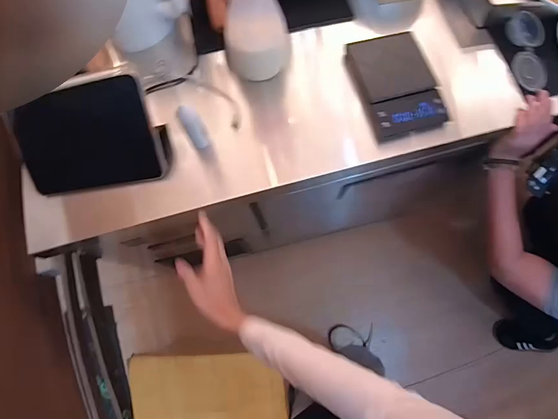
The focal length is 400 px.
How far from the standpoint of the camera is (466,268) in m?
1.294

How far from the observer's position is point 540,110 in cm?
59.3

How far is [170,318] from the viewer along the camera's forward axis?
1318 millimetres

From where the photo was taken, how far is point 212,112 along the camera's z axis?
0.773 meters

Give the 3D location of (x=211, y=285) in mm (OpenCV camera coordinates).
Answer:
(-89, 100, 515)

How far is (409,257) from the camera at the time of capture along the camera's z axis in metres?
1.312

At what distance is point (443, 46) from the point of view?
676 mm

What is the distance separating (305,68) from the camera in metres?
1.066

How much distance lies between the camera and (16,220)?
0.708 metres

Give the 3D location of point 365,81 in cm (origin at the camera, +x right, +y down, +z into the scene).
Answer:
(14.1, -20.7, 61.9)

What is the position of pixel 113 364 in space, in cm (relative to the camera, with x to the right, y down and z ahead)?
(-48.4, 45.4, 103.9)

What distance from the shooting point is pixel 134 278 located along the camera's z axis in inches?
51.70
